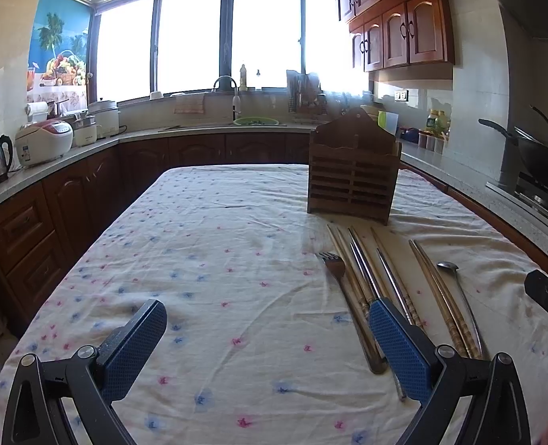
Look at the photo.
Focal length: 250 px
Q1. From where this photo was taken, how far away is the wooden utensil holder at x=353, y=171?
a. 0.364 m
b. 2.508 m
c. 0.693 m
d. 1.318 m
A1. a

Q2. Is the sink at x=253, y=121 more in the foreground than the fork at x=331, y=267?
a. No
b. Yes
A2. a

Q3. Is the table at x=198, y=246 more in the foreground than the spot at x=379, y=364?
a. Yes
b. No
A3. b

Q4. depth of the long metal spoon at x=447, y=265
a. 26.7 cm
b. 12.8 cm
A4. a

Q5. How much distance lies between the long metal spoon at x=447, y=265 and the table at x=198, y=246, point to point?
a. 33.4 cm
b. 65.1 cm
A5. a

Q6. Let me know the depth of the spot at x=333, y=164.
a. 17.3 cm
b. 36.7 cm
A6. b

